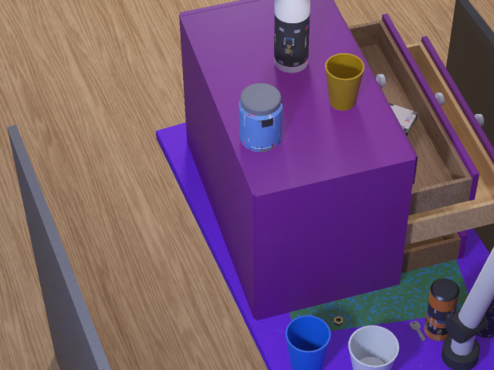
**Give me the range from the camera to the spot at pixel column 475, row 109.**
Around 2.98 meters.

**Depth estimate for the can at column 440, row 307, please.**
The camera is 2.37 meters from the can at column 440, row 307.

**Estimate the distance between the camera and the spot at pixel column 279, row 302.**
2.47 meters from the camera.

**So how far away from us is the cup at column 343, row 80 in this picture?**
2.29 meters, roughly.

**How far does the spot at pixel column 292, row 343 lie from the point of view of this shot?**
2.39 meters from the camera.

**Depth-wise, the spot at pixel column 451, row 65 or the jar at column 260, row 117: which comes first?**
Going with the jar at column 260, row 117.

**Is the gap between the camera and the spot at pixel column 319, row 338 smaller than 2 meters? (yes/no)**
No.

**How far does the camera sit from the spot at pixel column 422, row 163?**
Approximately 2.50 meters.

